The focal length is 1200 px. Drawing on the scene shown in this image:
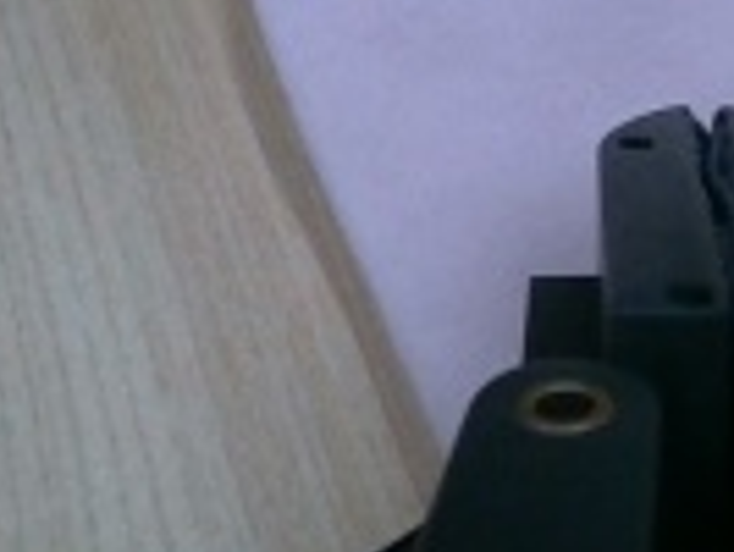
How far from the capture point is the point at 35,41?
13.7 centimetres

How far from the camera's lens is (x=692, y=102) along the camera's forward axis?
10.5 cm

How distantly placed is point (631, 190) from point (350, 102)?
0.049 m

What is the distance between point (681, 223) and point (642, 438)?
0.018 meters

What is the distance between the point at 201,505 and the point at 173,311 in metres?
0.019

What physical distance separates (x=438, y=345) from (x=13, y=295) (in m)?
0.043

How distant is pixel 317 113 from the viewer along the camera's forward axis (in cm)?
12.4

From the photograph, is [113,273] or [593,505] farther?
[113,273]

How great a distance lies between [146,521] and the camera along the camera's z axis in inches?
4.47

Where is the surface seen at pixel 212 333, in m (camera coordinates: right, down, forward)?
(-0.014, 0.005, 0.120)

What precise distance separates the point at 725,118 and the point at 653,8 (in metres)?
0.029

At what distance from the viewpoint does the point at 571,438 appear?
6.3cm

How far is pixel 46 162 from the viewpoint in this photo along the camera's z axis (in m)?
0.131

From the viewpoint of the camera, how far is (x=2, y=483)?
0.117m

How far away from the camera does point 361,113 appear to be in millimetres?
123

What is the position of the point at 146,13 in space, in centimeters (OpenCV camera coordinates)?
(-2.4, -2.9, 13.6)

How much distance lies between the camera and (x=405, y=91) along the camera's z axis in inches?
4.40

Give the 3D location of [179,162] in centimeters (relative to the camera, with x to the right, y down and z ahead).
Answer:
(-1.8, -1.2, 12.8)

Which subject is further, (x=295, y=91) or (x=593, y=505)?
(x=295, y=91)
